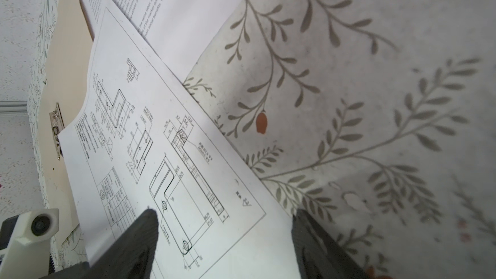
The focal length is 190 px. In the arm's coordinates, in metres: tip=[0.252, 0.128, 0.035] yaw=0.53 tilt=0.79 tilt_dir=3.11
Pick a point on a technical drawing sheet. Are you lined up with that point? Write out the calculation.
Technical drawing sheet: at (148, 153)
Going straight down, the gripper lands at: (251, 199)
Error right in the picture ≈ -0.111 m
Error up in the picture ≈ 0.007 m
Picture right, in the arm's axes = (cos(yaw), sin(yaw)) = (cos(0.53), sin(0.53)) = (0.863, 0.506)
Picture up, in the arm's axes = (-sin(yaw), cos(yaw)) = (-0.506, 0.863)
Move = error right * picture right + error up * picture up = -0.111 * (0.863, 0.506) + 0.007 * (-0.506, 0.863) = (-0.099, -0.050) m
Target = tip + move = (0.252, 0.128) + (-0.099, -0.050) = (0.153, 0.078) m
Length of the move = sqrt((-0.099)^2 + (-0.050)^2) = 0.111 m
Lined up (within 0.02 m)? 0.111 >= 0.02, so no
